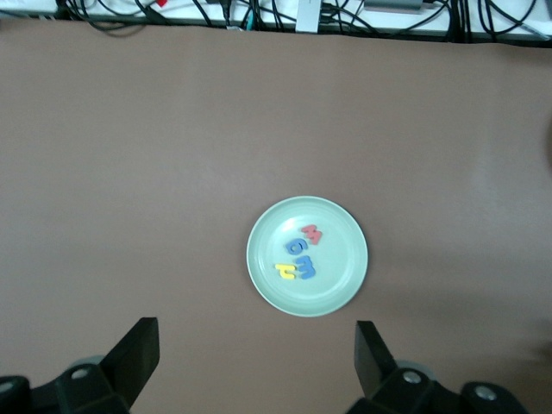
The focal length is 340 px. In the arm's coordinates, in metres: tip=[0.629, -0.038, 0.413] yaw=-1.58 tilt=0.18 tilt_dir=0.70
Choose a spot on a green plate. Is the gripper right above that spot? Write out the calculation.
Green plate: pixel (307, 249)
Going straight down, the gripper lands at: (302, 258)
Offset right in the image ≈ 0.009 m
Offset up in the image ≈ 0.015 m
Image right, in the arm's axes = (cos(yaw), sin(yaw)) = (cos(-1.58), sin(-1.58)) = (-0.009, -1.000)
Image up, in the arm's axes = (-sin(yaw), cos(yaw)) = (1.000, -0.009)
Move = offset right × image right + offset up × image up = 0.009 × (-0.009, -1.000) + 0.015 × (1.000, -0.009) = (0.015, -0.009) m
Goal = tip + move = (0.629, -0.038) + (0.015, -0.009) = (0.644, -0.047) m
Distance to move = √(0.015² + (-0.009)²) = 0.017 m
Lined up (within 0.02 m)? 0.017 < 0.02, so yes
